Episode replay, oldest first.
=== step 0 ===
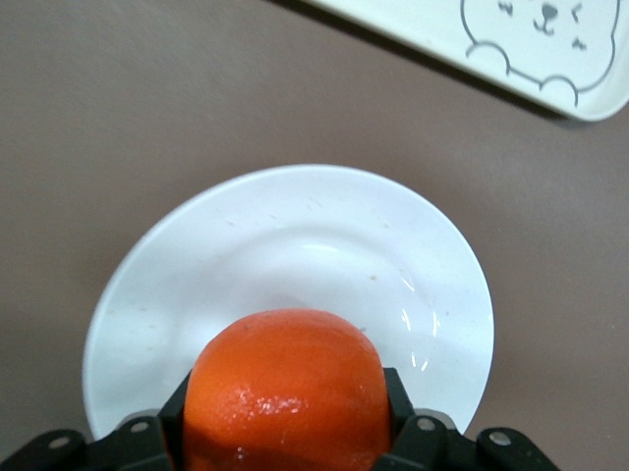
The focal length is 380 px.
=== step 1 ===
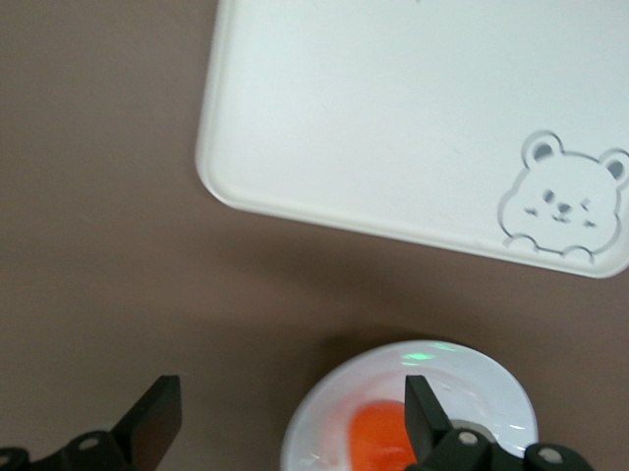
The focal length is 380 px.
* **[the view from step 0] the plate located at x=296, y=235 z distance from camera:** 20 cm
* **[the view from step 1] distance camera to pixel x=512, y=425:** 33 cm
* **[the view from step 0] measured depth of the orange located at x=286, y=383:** 12 cm
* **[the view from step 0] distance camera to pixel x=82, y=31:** 18 cm
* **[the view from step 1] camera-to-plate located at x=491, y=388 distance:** 32 cm
